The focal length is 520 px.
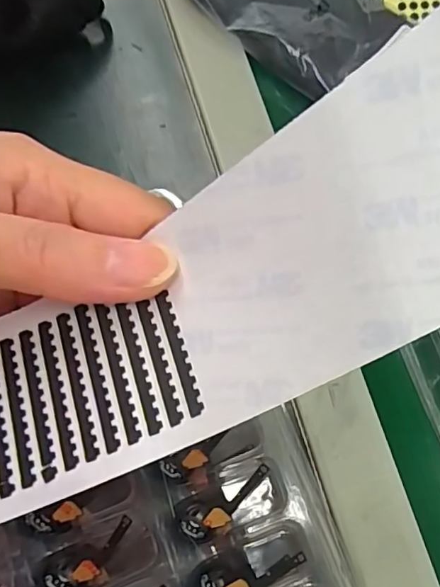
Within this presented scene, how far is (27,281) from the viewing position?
147mm

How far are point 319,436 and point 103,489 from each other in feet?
0.37

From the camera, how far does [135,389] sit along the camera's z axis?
0.15 meters

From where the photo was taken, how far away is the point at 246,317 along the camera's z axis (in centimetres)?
14.0

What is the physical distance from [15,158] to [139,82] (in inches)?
9.96

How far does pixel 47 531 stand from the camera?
7.79 inches

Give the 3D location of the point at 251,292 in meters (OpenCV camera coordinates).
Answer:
(0.010, 0.001, 0.141)

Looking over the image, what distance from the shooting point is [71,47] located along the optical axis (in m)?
0.40

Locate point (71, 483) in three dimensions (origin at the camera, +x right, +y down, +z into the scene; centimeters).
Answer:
(-3.8, 5.2, 14.3)

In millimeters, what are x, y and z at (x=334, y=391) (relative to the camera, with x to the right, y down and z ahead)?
(63, 55, 273)

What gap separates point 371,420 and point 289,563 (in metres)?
0.11

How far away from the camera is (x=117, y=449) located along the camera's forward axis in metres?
0.14

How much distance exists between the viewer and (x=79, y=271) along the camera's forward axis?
14.8cm

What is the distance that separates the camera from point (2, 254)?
0.14 metres

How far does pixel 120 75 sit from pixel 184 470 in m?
0.28

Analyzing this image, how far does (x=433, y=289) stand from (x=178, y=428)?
0.07 m

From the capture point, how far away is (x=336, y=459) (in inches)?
10.13
